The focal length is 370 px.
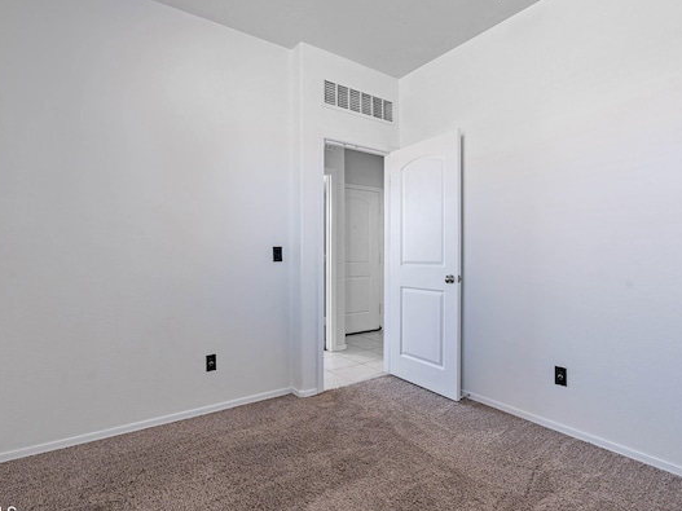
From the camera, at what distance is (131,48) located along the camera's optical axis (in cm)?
235

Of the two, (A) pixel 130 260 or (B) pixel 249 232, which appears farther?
(B) pixel 249 232

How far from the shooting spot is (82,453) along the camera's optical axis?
80.3 inches

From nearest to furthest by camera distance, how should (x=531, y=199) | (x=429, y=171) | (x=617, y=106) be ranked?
1. (x=617, y=106)
2. (x=531, y=199)
3. (x=429, y=171)

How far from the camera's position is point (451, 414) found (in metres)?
2.60

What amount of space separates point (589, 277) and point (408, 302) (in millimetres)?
1411

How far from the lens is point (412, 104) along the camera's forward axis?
340 centimetres

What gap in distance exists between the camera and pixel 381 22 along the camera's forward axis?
2.65 meters

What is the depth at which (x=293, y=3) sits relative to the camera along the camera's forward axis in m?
2.45

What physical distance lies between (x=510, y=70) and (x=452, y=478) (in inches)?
103

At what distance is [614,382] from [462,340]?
1013 mm

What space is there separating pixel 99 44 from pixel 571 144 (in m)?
2.92

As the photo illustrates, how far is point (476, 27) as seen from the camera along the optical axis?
2743mm

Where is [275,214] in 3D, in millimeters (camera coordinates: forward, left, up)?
(2914, 519, 321)

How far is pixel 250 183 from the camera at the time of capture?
2.80 m

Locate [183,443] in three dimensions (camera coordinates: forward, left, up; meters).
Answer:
(2.17, 0.94, -1.11)

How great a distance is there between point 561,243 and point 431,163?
1181 mm

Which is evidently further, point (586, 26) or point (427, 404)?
point (427, 404)

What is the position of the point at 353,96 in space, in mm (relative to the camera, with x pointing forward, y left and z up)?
(3220, -107, 1361)

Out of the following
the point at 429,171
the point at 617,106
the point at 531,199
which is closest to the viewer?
the point at 617,106

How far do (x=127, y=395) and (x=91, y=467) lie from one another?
0.46 meters

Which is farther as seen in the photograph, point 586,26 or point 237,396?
point 237,396

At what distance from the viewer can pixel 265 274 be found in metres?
2.87
